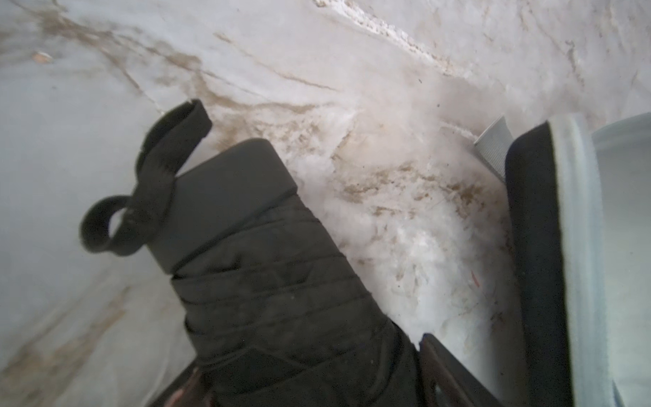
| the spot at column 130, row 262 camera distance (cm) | 9.0 |
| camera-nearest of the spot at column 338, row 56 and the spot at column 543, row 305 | spot at column 543, row 305 |
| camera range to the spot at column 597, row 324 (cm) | 7.5 |
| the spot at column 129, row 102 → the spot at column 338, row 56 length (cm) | 9.5 |
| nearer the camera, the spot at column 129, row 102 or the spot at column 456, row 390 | spot at column 456, row 390 |
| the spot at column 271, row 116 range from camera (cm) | 11.2 |
